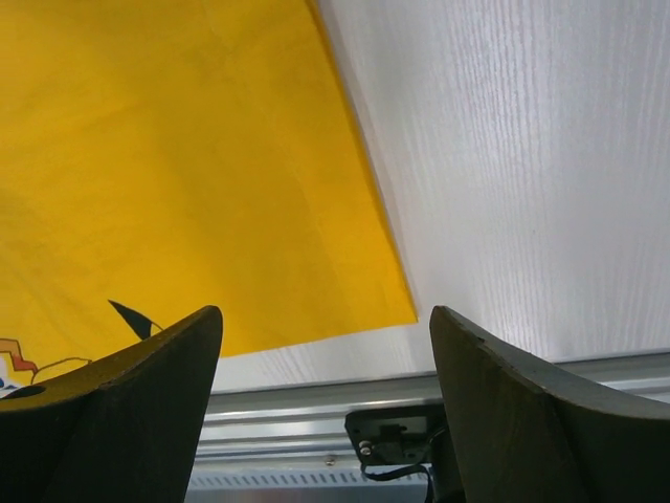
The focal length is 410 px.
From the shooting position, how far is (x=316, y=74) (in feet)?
0.660

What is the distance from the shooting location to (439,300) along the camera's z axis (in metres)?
0.275

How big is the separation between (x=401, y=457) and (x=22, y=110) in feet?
1.242

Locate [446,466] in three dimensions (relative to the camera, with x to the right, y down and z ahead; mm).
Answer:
(82, 156, 300)

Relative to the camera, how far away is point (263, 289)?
0.285 meters

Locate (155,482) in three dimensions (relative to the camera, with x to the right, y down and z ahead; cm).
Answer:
(-4.1, 5.2, 9.3)

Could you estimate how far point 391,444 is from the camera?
36.6 cm

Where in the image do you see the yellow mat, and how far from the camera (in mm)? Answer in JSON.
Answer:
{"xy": [178, 157], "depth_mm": 235}

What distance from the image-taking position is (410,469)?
371mm

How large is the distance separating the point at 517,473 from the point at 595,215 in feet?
0.638

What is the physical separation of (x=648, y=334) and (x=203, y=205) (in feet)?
0.994

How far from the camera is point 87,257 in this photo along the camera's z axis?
0.286 meters

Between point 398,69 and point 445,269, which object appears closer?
point 398,69

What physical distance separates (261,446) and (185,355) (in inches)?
13.16

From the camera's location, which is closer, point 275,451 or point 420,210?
point 420,210

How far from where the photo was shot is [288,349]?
0.320 m

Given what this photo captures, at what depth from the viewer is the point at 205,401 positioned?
131 mm

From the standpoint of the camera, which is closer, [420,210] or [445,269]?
[420,210]
